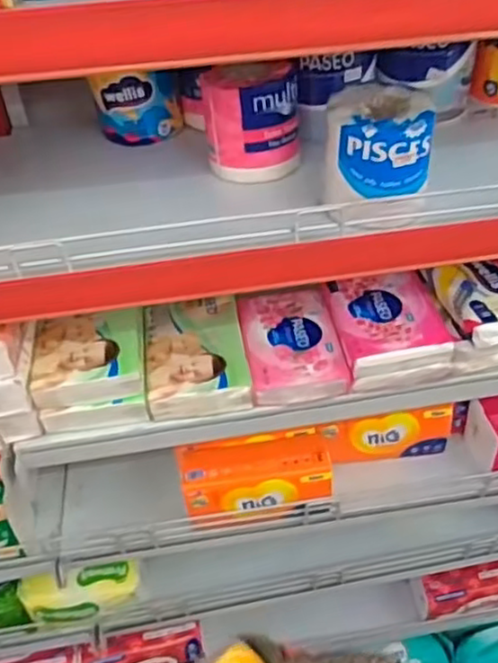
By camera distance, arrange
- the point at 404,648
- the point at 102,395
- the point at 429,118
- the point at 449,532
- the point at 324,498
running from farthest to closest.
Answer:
the point at 404,648, the point at 449,532, the point at 324,498, the point at 102,395, the point at 429,118

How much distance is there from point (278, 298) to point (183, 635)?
0.603 m

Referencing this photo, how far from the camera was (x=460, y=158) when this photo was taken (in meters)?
1.035

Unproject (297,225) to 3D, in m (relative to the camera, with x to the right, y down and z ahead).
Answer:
(0.041, -0.087, 0.566)

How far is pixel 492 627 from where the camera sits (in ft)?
3.877

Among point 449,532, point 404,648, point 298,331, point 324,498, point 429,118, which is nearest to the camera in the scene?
point 429,118

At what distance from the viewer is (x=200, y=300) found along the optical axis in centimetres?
81.0

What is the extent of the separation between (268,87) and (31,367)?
35.5cm

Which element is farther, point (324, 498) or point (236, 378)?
point (324, 498)

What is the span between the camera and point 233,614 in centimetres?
124.8

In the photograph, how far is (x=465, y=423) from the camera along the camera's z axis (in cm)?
90.1

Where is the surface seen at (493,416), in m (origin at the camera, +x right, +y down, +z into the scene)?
(0.309, 0.107, 0.840)

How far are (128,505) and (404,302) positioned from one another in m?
0.452

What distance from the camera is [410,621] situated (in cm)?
117.6

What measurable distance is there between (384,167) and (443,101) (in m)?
0.231

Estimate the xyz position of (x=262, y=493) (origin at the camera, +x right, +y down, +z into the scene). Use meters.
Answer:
(0.016, 0.190, 0.796)

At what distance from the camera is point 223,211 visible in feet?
2.675

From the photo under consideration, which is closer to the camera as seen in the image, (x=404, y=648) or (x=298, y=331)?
(x=298, y=331)

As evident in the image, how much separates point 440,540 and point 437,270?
1.601ft

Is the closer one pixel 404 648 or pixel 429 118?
pixel 429 118

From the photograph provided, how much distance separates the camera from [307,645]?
1.219 m

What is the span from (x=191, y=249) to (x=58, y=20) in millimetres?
322

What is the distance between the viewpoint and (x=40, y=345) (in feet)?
2.352
